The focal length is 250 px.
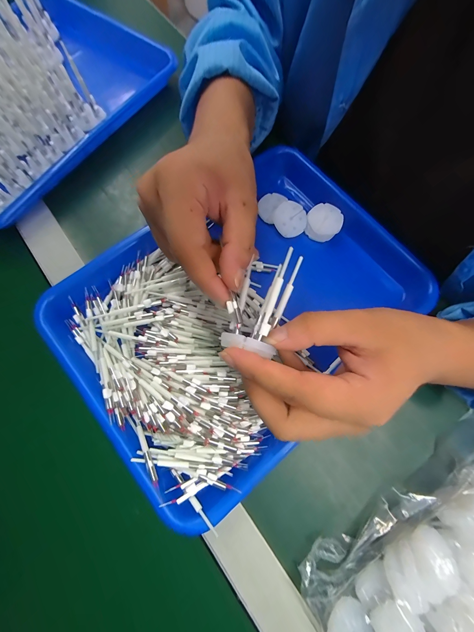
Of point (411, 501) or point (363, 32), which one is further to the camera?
point (411, 501)

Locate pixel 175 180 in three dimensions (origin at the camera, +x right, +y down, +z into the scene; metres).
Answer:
(-0.036, -0.079, 0.147)

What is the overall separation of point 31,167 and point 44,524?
0.740 metres

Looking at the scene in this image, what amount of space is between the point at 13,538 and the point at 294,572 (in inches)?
27.07

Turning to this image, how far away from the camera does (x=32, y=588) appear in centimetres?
50.0

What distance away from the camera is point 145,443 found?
0.683 feet

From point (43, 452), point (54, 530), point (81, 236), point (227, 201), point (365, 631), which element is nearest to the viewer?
point (227, 201)

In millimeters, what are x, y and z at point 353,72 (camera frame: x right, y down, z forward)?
(96, -201, 209)

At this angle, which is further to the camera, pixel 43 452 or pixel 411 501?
pixel 43 452

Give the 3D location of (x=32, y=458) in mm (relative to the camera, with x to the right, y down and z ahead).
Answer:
(-511, 354, 629)

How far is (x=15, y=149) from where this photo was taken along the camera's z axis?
0.300 meters

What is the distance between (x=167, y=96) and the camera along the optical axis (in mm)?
340

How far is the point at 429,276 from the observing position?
0.258 metres

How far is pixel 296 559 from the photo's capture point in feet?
0.692

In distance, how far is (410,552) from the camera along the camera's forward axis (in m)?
0.195

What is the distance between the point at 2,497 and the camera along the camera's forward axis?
1.880 feet

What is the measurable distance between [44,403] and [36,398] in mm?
23

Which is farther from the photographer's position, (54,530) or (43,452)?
(43,452)

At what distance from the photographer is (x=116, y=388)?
21.9 centimetres

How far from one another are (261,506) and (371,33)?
15.62 inches

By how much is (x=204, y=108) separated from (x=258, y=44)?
0.085 metres

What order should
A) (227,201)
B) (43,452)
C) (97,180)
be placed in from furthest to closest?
1. (43,452)
2. (97,180)
3. (227,201)

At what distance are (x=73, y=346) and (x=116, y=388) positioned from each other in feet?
0.209
